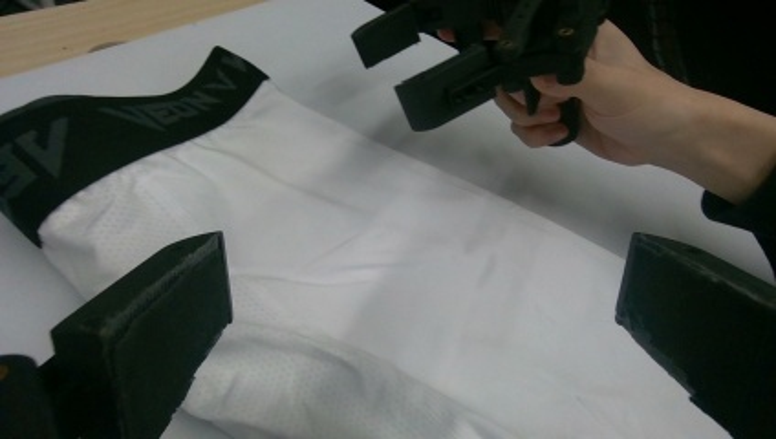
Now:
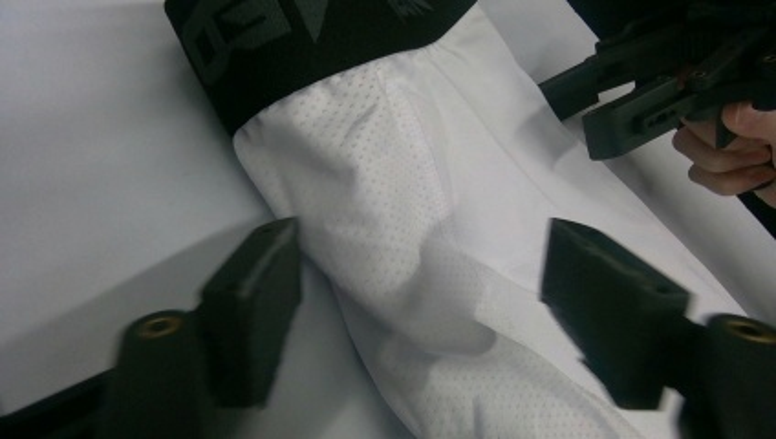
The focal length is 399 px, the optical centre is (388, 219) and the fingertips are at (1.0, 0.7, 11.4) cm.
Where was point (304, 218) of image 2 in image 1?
[85, 288]
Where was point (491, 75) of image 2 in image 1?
[289, 131]
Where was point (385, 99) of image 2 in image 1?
[126, 193]
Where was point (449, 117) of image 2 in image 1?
[224, 181]
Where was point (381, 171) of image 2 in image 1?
[120, 241]
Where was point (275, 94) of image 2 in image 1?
[39, 217]
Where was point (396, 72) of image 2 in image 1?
[150, 168]
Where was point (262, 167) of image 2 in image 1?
[62, 262]
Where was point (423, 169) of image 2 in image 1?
[184, 226]
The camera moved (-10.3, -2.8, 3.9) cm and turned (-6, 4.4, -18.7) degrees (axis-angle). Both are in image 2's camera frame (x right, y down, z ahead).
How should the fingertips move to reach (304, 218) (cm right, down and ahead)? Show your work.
In image 1: (85, 288)
Lens distortion: small
Corrected for the turn = (85, 288) rotated by (6, -4.4, 18.7) degrees = (34, 137)
Disparity in x = 34 - 304 = -270 px
Pixels from centre = 34 - 388 = -354 px
Depth = (focal length * move right - pixels from centre * move ahead) / disparity = (399 * (-10.3) - (-354) * 3.9) / (-270) = (-4109.7 - (-1380.6)) / (-270) = -2729.1 / (-270) = 10.1 cm
Right of the camera = (x - centre x) * depth / focal length = (304 - 388) * 10.1 / 399 = -2.1 cm
Down from the camera = (y - centre y) * depth / focal length = (218 - 219) * 10.1 / 399 = 0.0 cm
Offset = (right, down, depth) - fingertips = (-2.1, 0.0, 10.1) - (1.0, 0.7, 11.4) = (-3.1, -0.7, -1.3) cm
Is that point where the fingertips would close? maybe
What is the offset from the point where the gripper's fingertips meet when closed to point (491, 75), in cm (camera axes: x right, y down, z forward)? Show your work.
In image 1: (289, 131)
Lens distortion: small
Corrected for the turn = (289, 131) rotated by (6, -4.4, 18.7) degrees = (295, 50)
Disparity in x = 295 - 491 = -196 px
Pixels from centre = 295 - 388 = -93 px
Depth = (focal length * move right - pixels from centre * move ahead) / disparity = (399 * (-10.3) - (-93) * 3.9) / (-196) = (-4109.7 - (-362.7)) / (-196) = -3747 / (-196) = 19.1 cm
Right of the camera = (x - centre x) * depth / focal length = (491 - 388) * 19.1 / 399 = 4.9 cm
Down from the camera = (y - centre y) * depth / focal length = (75 - 219) * 19.1 / 399 = -6.9 cm
Offset = (right, down, depth) - fingertips = (4.9, -6.9, 19.1) - (1.0, 0.7, 11.4) = (3.9, -7.6, 7.7) cm
Is that point where the fingertips would close? no
